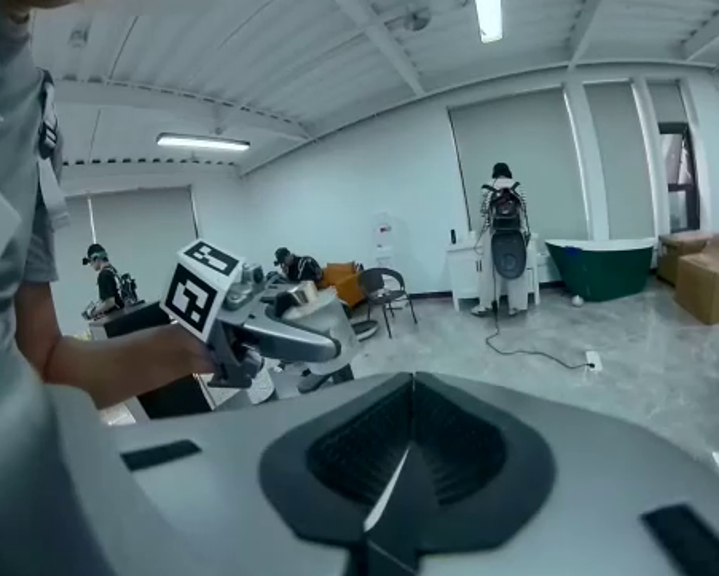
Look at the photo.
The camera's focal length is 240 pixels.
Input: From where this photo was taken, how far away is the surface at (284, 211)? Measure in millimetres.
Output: approx. 4137 mm
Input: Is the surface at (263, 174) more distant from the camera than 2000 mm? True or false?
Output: true
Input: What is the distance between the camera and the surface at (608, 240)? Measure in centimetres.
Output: approx. 183.1 cm
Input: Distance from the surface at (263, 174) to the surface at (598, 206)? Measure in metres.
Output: approx. 5.289 m
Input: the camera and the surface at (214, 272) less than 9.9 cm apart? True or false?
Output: false
